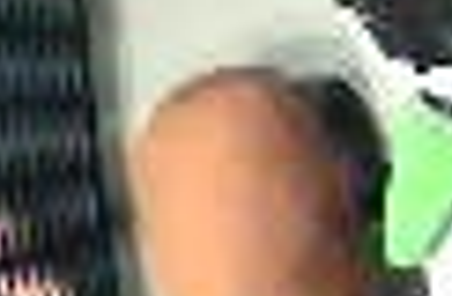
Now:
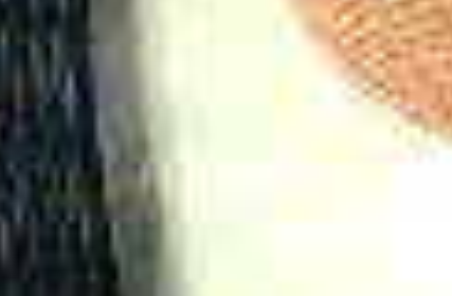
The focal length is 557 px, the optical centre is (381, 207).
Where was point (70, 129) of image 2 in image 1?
[106, 285]
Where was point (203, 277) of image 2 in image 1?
out of view
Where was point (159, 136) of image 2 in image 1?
out of view
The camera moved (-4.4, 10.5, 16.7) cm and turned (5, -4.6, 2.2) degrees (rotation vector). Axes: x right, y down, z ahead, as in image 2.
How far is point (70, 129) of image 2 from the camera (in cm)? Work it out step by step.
Match in image 1: (106, 285)
Lens distortion: too large to triangulate
Depth by eye ≈ 15.7 cm
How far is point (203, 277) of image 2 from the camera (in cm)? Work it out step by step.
Match in image 1: out of view, so can't triangulate
Depth by eye ≈ 14.8 cm
